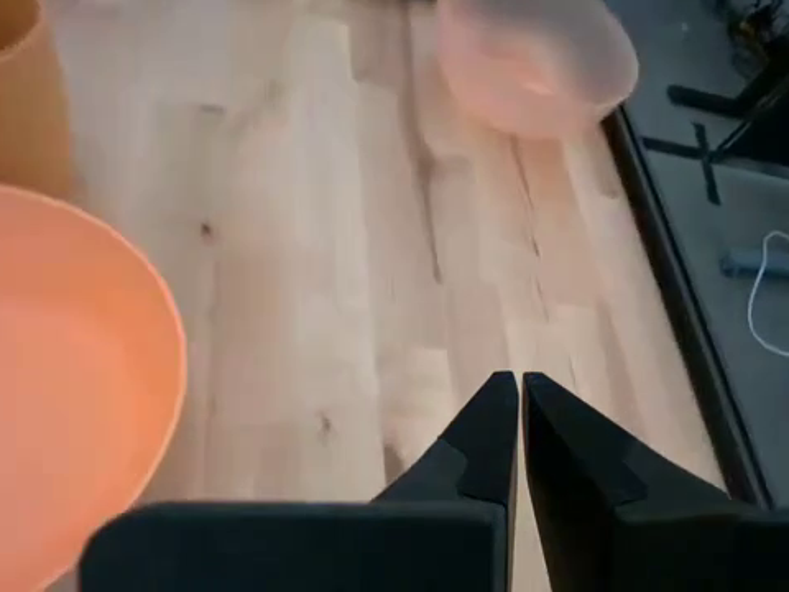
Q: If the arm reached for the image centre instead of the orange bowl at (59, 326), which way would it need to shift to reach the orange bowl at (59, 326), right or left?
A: left
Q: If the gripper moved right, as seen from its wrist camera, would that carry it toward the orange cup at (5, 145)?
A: no
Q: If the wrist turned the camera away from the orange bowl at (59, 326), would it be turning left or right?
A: right
